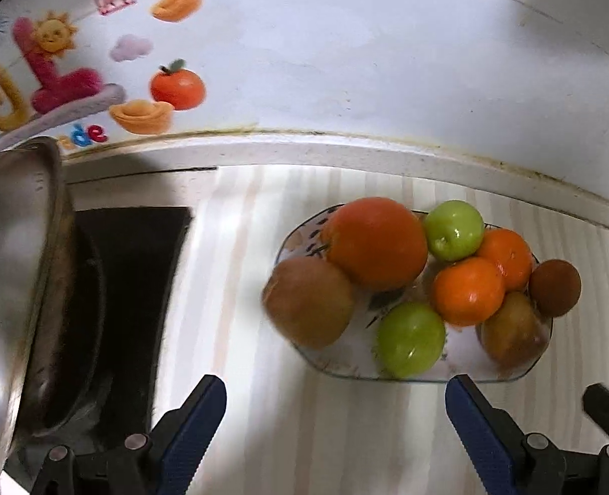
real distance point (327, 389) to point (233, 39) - 0.31 metres
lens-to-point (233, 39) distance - 0.21 metres
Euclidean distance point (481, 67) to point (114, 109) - 0.37 metres
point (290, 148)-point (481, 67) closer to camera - point (481, 67)
